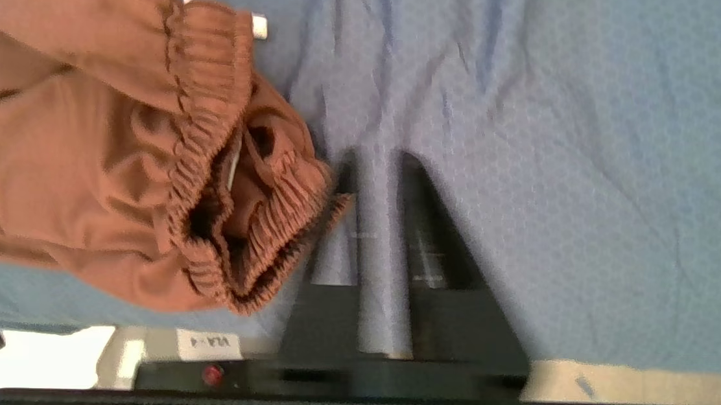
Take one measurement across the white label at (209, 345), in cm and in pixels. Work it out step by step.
Physical size ≈ 10.0 cm
Endpoints: (177, 345), (238, 345)
Size in the image = 238 − 177 = 61 px
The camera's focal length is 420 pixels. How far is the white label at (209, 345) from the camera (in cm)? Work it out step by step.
Depth = focal length × physical size ÷ size in the image = 420 × 10.0 ÷ 61 = 68.9 cm
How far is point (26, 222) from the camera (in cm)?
28.0
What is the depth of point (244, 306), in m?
0.23
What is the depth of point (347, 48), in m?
0.26
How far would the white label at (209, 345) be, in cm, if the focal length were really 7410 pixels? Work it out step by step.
Depth = focal length × physical size ÷ size in the image = 7410 × 10.0 ÷ 61 = 1214.8 cm
